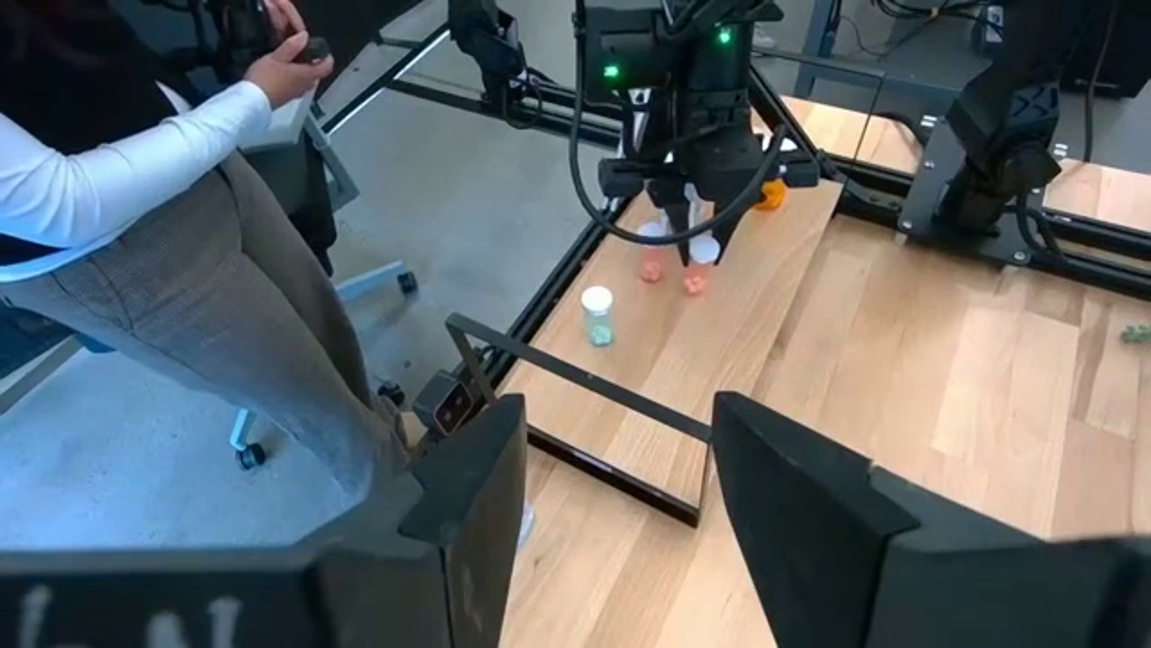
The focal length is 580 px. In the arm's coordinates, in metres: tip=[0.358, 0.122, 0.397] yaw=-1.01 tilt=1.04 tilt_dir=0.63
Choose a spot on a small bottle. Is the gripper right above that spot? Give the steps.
Small bottle: pixel (597, 296)
Where the gripper would land: below the image
Gap right in the image ≈ -0.026 m
Gap up in the image ≈ 0.278 m
Image right, in the arm's axes = (cos(yaw), sin(yaw)) = (cos(-1.01), sin(-1.01)) = (0.532, -0.847)
Image up, in the arm's axes = (-sin(yaw), cos(yaw)) = (0.847, 0.532)
Move = gap right × image right + gap up × image up = -0.026 × (0.532, -0.847) + 0.278 × (0.847, 0.532) = (0.222, 0.170) m
Goal = tip + move = (0.358, 0.122) + (0.222, 0.170) = (0.580, 0.292) m
Length of the move = √(0.222² + 0.170²) = 0.280 m
Lined up (within 0.02 m)? 0.280 ≥ 0.02, so no
